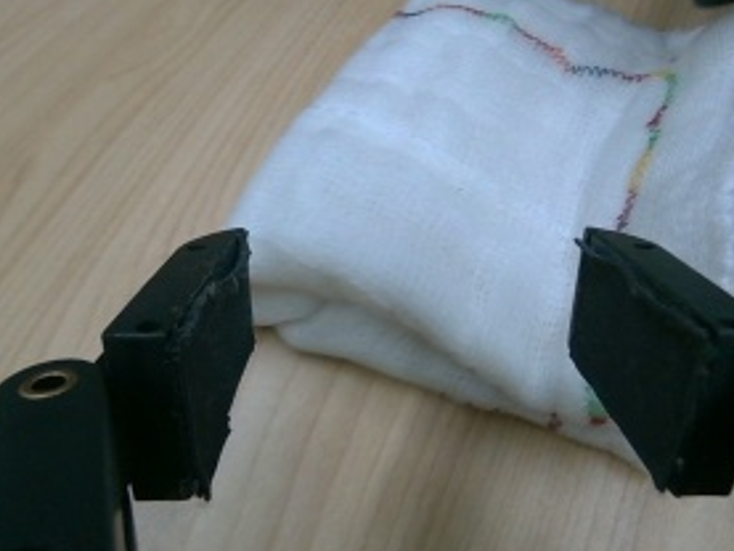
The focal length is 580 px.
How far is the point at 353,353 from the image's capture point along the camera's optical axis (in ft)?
0.497

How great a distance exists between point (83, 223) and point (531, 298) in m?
0.144

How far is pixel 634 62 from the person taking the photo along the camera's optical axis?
0.176 metres

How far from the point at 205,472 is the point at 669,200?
12.1 cm

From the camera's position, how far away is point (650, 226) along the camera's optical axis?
137mm

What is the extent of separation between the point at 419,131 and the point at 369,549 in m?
0.107

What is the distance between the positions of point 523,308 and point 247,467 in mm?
79

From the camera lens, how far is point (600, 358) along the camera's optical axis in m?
0.096

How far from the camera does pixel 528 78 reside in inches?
6.66

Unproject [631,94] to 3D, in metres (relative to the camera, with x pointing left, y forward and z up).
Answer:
(-0.077, 0.167, 0.053)

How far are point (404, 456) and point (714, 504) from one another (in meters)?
0.074

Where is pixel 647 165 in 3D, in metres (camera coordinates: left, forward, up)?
(-0.072, 0.146, 0.028)

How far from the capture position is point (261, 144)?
201 mm

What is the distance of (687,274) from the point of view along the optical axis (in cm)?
8.5

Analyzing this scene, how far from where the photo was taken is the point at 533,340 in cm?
12.9

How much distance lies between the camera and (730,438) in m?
0.075

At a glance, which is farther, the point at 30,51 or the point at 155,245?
the point at 30,51

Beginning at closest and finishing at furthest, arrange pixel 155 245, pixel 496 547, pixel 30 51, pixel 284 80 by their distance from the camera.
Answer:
pixel 496 547 → pixel 155 245 → pixel 284 80 → pixel 30 51

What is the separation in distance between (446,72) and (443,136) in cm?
2.5

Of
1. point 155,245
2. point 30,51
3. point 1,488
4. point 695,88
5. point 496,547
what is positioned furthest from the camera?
point 30,51

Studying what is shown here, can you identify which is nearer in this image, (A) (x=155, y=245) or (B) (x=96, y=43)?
(A) (x=155, y=245)

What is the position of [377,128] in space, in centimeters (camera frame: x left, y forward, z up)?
(-0.3, 15.6, 4.0)

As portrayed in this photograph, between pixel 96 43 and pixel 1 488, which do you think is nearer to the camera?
pixel 1 488
